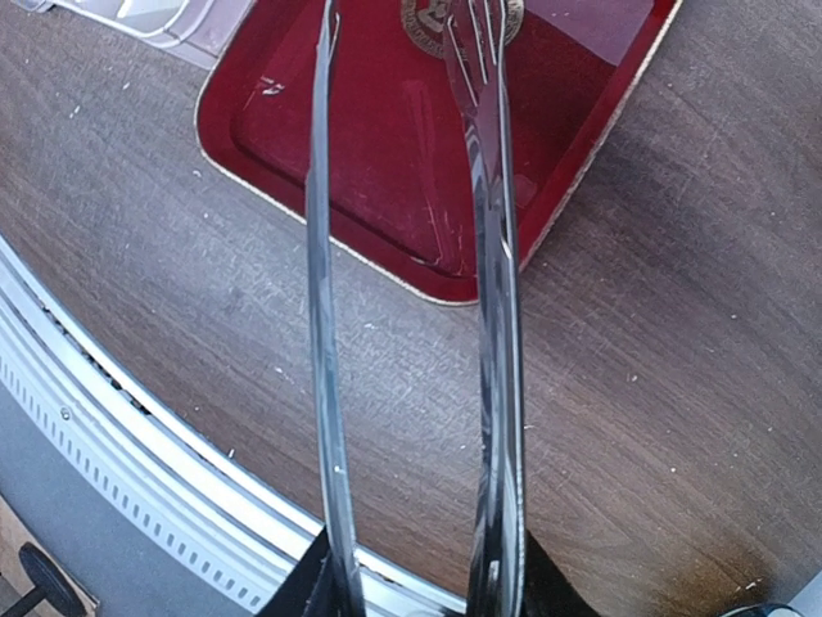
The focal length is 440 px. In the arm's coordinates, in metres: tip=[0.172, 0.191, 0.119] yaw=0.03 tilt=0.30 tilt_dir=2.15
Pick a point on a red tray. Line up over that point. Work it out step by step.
Red tray: at (578, 57)
Going straight down, the gripper lands at: (461, 384)
Offset right in the picture ≈ 0.055 m
Offset up in the picture ≈ 0.148 m
Picture right, in the arm's axes = (cos(yaw), sin(yaw)) = (cos(0.03), sin(0.03)) = (1.000, 0.030)
Picture up, in the arm's axes = (-sin(yaw), cos(yaw)) = (-0.030, 1.000)
Move = offset right × picture right + offset up × picture up = 0.055 × (1.000, 0.030) + 0.148 × (-0.030, 1.000) = (0.051, 0.150) m
Target = tip + move = (0.172, 0.191) + (0.051, 0.150) = (0.223, 0.341) m
Length of the move = √(0.051² + 0.150²) = 0.158 m
Lined up before the move (within 0.02 m)? 0.158 ≥ 0.02, so no
